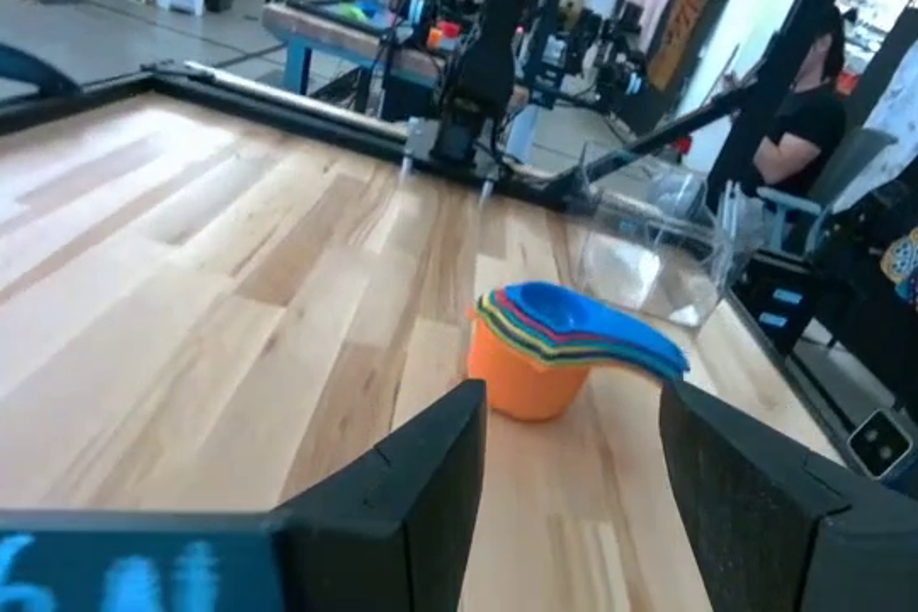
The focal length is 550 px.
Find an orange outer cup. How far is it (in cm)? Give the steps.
Position in the image: (532, 391)
Opposite edges: (467, 356), (572, 401)
Span in the image = sqrt((572 - 467)**2 + (401 - 356)**2) = 114 px
Actual span ~ 7.6 cm
Depth = focal length * actual span / span in the image = 550 * 7.6 / 114 = 36.7 cm
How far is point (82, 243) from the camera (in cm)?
37.3
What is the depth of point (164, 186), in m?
0.47
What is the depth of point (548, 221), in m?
0.71
